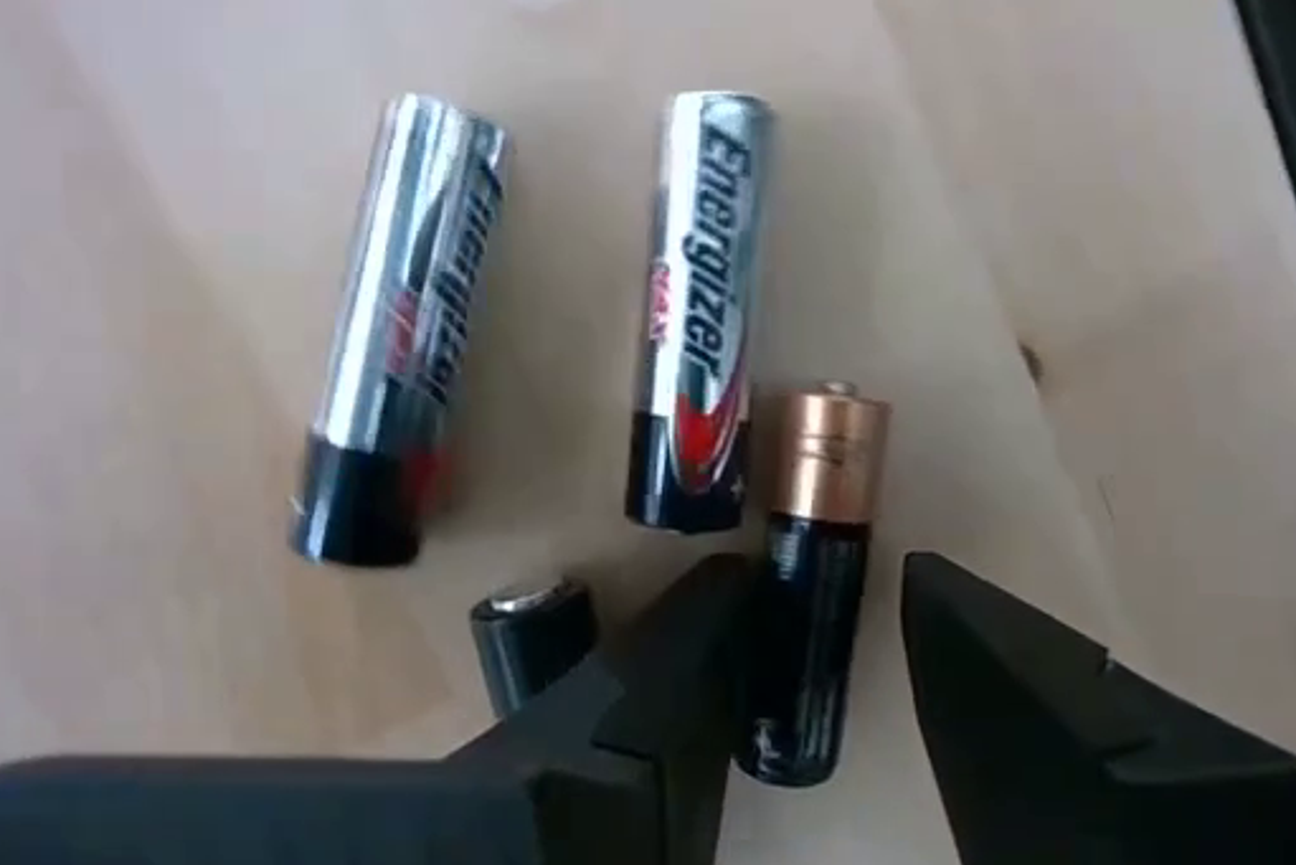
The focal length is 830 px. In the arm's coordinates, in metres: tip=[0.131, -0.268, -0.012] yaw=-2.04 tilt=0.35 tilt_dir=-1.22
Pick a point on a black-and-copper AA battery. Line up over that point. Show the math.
Black-and-copper AA battery: at (833, 422)
Where the gripper would land: (831, 594)
Error right in the picture ~ -0.004 m
Error up in the picture ~ 0.024 m
Picture right, in the arm's axes = (cos(yaw), sin(yaw)) = (cos(-2.04), sin(-2.04)) = (-0.452, -0.892)
Picture up, in the arm's axes = (-sin(yaw), cos(yaw)) = (0.892, -0.452)
Move = error right * picture right + error up * picture up = -0.004 * (-0.452, -0.892) + 0.024 * (0.892, -0.452) = (0.023, -0.007) m
Goal = tip + move = (0.131, -0.268) + (0.023, -0.007) = (0.154, -0.275) m
Distance to move = sqrt(0.023**2 + (-0.007)**2) = 0.024 m
Lined up before the move (within 0.02 m)? 0.024 >= 0.02, so no
